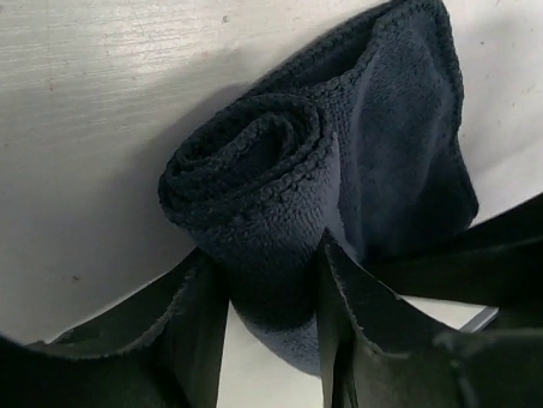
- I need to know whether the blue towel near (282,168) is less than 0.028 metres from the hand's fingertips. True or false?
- False
